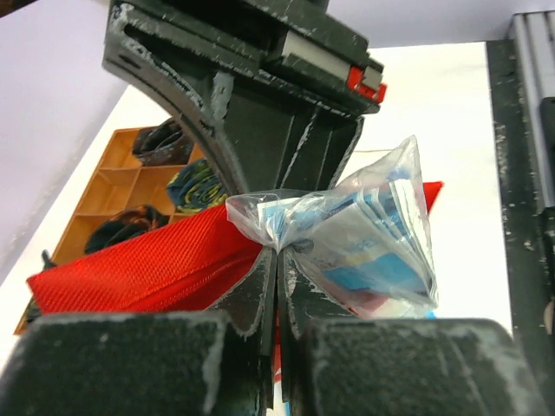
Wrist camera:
point column 496, row 152 distance from lens: 18.0 inches.
depth to point column 459, row 167: 17.6 inches.
point column 246, row 245 distance to camera: 5.8 inches.
